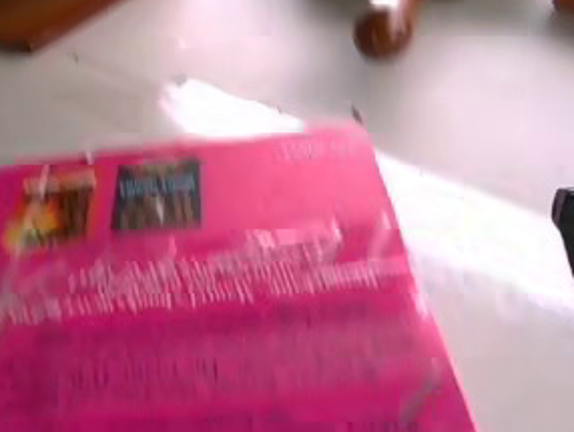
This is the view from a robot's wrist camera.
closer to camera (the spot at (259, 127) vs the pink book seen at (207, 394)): the pink book seen at (207, 394)
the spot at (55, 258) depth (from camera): 21 centimetres
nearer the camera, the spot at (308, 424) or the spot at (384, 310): the spot at (308, 424)
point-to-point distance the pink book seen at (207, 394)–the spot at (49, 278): 6 centimetres
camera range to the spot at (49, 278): 21 centimetres
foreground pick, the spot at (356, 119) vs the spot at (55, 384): the spot at (55, 384)
